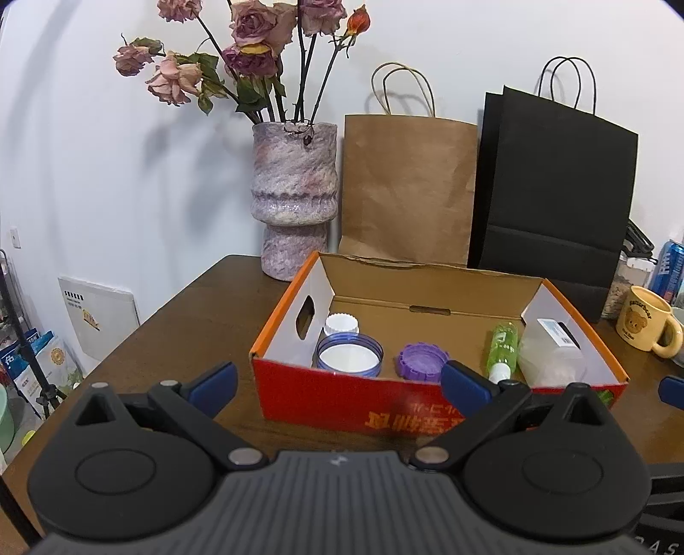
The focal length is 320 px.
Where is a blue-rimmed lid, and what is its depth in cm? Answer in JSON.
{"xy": [349, 355], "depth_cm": 32.8}
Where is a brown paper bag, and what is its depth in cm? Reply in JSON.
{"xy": [406, 191], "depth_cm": 44.5}
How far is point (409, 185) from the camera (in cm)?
44.0
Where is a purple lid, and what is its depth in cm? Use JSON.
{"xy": [421, 362], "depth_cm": 29.8}
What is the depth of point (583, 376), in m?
0.248
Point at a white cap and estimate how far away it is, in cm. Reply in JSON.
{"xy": [342, 323], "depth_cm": 36.0}
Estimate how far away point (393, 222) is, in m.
0.464
